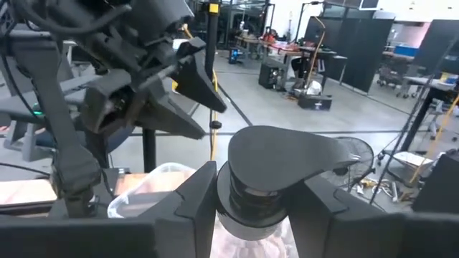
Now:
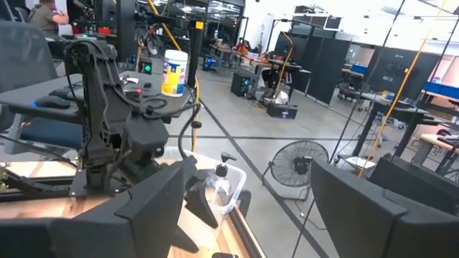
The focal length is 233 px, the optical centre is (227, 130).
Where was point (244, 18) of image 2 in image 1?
[270, 5]
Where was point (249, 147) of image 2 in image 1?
hidden
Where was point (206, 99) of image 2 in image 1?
[233, 94]
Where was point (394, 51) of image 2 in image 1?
out of view
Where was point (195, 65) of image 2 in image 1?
[212, 54]
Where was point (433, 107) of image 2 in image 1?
out of view
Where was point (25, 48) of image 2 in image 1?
hidden
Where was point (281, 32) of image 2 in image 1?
[311, 16]
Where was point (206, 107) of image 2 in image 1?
[233, 102]
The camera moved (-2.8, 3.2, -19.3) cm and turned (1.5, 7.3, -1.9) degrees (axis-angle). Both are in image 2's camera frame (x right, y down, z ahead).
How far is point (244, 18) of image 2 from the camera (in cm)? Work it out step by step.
Same point in image 1: (270, 5)
Lens distortion: small
With the camera's turn undone = (270, 5) rotated by (-1.5, -7.3, 1.9) degrees = (243, 16)
Parallax in y = 16 - 18 = -2 px, too small to triangulate
Depth: about 541.2 cm
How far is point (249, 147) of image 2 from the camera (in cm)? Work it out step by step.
Same point in image 1: hidden, so can't triangulate
Depth: about 306.0 cm
